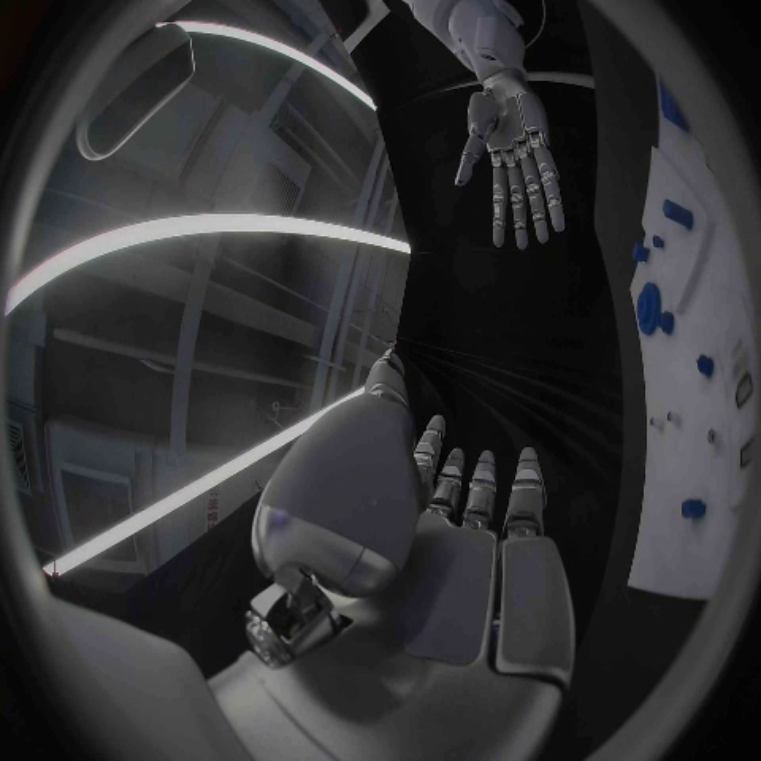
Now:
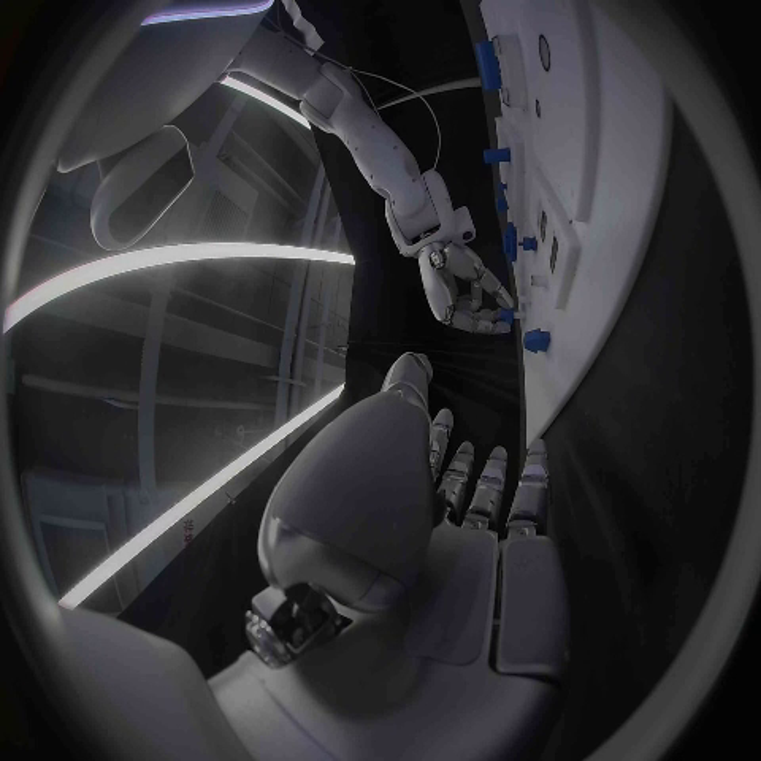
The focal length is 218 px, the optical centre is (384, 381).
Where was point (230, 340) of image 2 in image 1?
[273, 315]
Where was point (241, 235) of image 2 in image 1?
[291, 209]
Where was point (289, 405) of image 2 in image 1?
[326, 387]
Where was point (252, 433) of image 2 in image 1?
[287, 410]
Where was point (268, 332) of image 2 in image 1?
[313, 310]
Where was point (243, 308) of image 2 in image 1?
[288, 284]
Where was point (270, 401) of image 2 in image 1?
[308, 381]
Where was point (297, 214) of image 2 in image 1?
[350, 193]
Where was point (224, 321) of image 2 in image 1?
[268, 294]
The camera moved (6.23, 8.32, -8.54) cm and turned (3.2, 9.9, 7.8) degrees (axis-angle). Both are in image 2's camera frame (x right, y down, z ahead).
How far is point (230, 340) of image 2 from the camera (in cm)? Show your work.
In image 1: (273, 315)
Lens distortion: too large to triangulate
Depth by eye ≈ 183.4 cm
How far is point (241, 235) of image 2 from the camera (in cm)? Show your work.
In image 1: (291, 209)
Lens distortion: too large to triangulate
Depth by eye ≈ 200.9 cm
